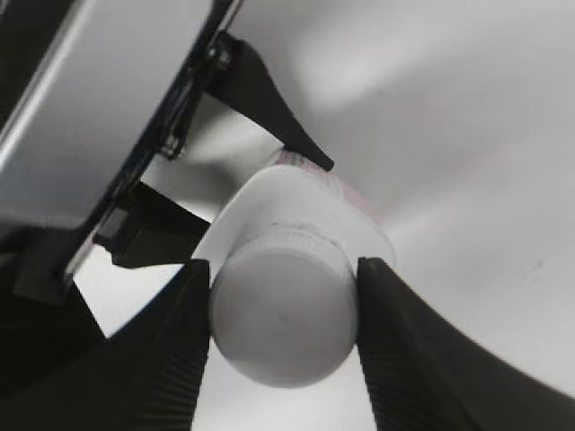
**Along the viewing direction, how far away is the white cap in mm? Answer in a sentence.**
I'd say 108 millimeters.

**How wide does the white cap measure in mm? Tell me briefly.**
Around 37 millimeters across.

